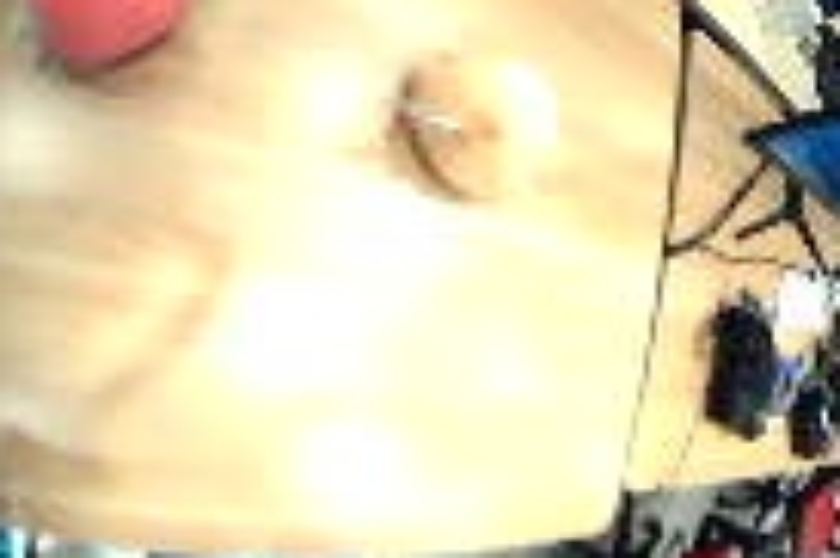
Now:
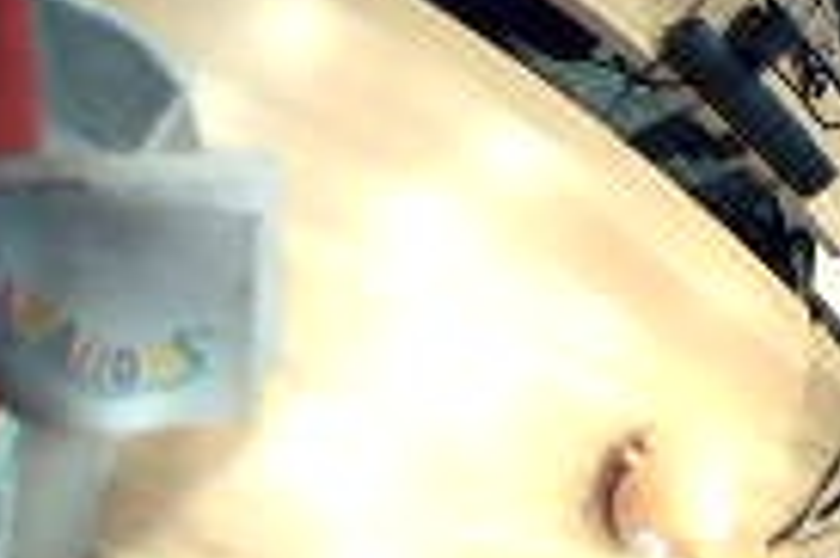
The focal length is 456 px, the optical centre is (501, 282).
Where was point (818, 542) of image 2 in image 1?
[737, 266]
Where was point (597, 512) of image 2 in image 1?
[402, 139]
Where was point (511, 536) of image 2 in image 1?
[293, 160]
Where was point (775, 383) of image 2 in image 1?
[635, 55]
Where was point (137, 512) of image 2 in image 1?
out of view
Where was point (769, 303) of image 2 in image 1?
out of view
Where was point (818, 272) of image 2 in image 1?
out of view
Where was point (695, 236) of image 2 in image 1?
out of view
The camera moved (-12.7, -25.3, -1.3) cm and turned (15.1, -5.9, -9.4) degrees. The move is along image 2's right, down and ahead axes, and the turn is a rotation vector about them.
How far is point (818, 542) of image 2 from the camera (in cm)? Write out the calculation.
Match in image 1: (737, 266)
Lens distortion: too large to triangulate
Estimated depth ≈ 68.1 cm
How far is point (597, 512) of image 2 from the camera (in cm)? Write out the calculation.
Match in image 1: (402, 139)
Lens distortion: too large to triangulate
Estimated depth ≈ 42.3 cm
